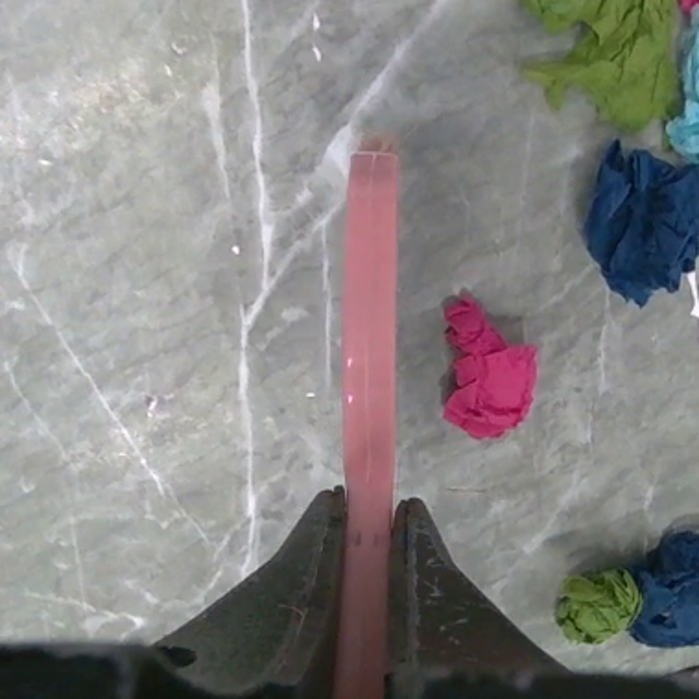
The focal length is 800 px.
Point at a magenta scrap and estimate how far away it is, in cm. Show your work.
Location: (491, 367)
Edges: (489, 438), (491, 322)
Apparent span = sqrt((491 - 489)^2 + (438 - 322)^2) = 116 px
Actual span ≈ 4.4 cm
Depth = focal length * actual span / apparent span = 800 * 4.4 / 116 = 30.3 cm
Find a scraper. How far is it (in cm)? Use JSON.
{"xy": [369, 321], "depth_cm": 14.5}
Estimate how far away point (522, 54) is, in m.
0.259
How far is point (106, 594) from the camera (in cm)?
30.8
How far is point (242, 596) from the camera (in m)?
0.095
